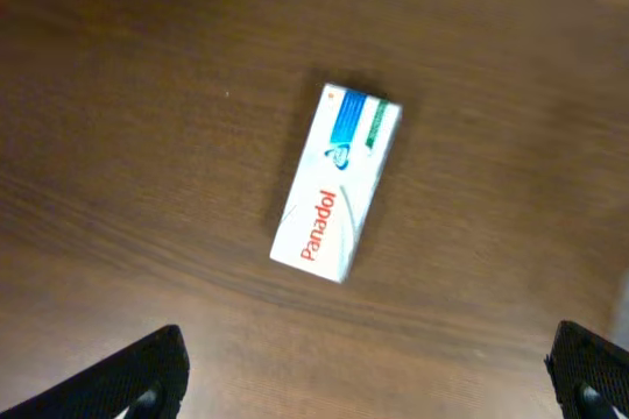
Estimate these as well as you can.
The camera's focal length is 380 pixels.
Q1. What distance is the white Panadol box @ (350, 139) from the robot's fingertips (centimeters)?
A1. approx. 17.2 centimeters

